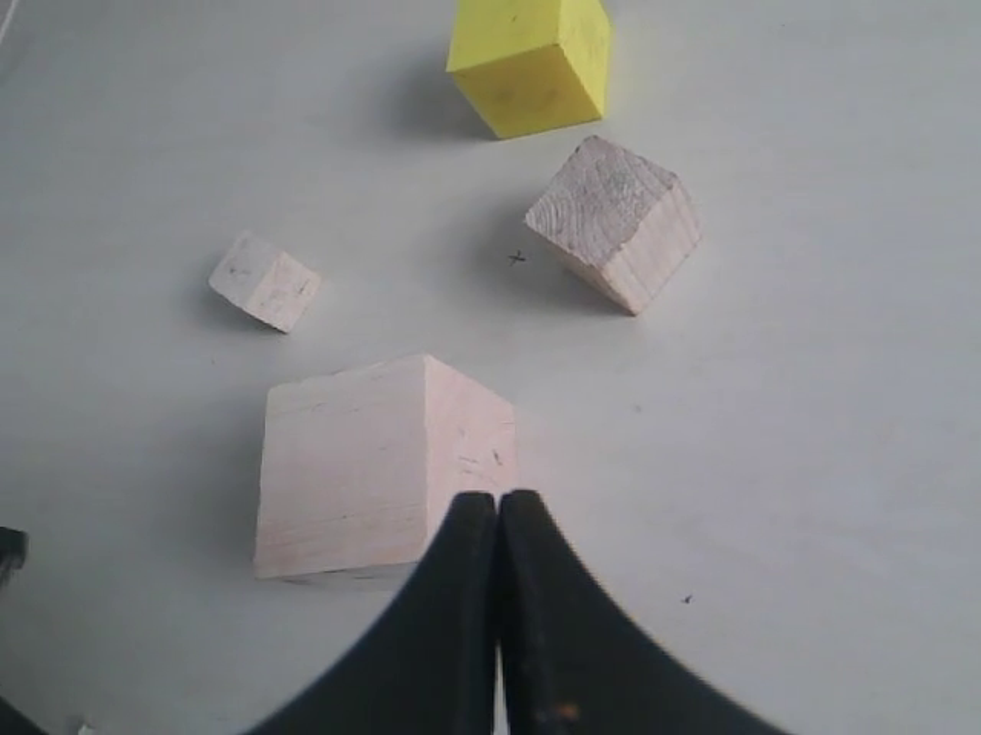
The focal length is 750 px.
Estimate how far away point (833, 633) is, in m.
0.267
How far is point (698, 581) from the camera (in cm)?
29.3
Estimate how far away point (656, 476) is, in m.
0.314
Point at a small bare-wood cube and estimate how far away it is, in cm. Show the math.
Location: (264, 279)
Endpoints: (224, 256), (305, 308)
Span in pixels = sqrt((305 - 224)^2 + (308 - 256)^2) = 96 px
True span: about 5.4 cm
Depth = focal length * true span / span in pixels = 750 * 5.4 / 96 = 42.2 cm
